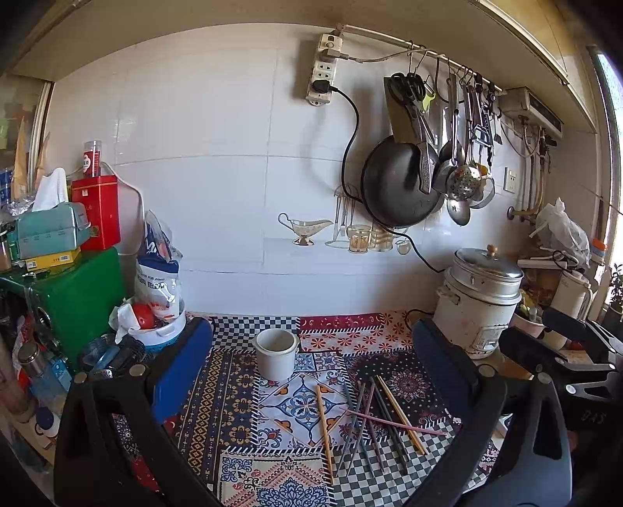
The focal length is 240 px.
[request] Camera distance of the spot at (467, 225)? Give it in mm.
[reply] 657 millimeters.
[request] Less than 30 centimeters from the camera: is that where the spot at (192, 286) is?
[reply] Nope.
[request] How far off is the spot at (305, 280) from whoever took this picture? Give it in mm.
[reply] 635 millimeters.
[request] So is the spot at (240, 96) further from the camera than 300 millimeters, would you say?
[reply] Yep.
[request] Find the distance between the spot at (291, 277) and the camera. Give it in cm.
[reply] 63 centimeters.
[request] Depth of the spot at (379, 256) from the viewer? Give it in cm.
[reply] 64 centimeters.
